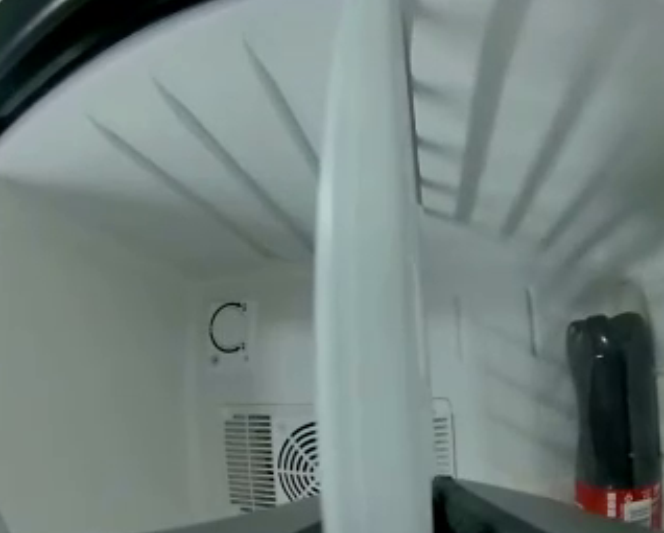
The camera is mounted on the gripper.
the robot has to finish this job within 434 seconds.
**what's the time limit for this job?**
434 seconds

**For this image, is pixel column 487, row 348 less than 0.1 metres away from the camera?**
nope

**The cola bottle seen at column 617, row 423 nearer to the lens than pixel column 571, row 274?**
yep

**Is pixel column 533, row 260 nearer the camera than pixel column 656, row 287 is?**
nope

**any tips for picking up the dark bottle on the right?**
grip it gently around the body and keep it upright so it doesn't slip or tip over.

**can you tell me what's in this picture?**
it's a view inside a white, ribbed compartment with a pale upright panel in the middle, vents and a round fan grille at the back, and a dark bottle with a red label on the right.

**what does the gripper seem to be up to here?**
probably reaching into a fridge

